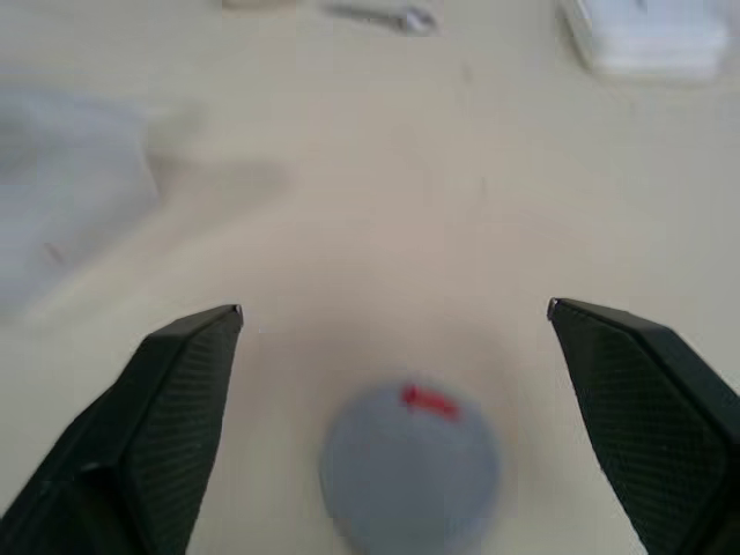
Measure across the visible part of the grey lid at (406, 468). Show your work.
Physical size ≈ 5.0 cm
Edge pixels: (320, 468), (497, 468)
Size in pixels = 497 − 320 = 177 px
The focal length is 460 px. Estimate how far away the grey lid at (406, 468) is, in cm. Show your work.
Depth = focal length × physical size / size in pixels = 460 × 5.0 / 177 = 13.0 cm
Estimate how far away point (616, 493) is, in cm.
7.6
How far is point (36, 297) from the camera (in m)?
0.194
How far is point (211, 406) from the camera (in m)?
0.081
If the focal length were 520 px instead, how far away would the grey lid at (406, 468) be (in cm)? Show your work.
Depth = focal length × physical size / size in pixels = 520 × 5.0 / 177 = 14.7 cm
